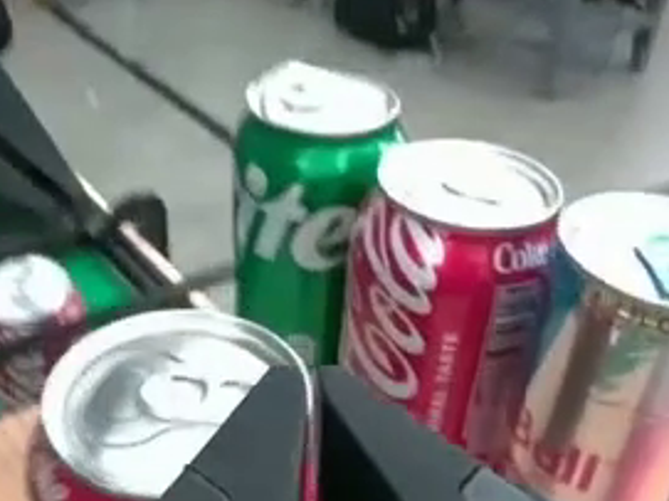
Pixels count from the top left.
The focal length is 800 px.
the Sprite can seen at (x=299, y=178) depth - 10.6 inches
the Coca-Cola can seen at (x=450, y=289) z distance from camera - 8.9 inches
viewer distance to pixel (x=341, y=445) - 3.3 inches
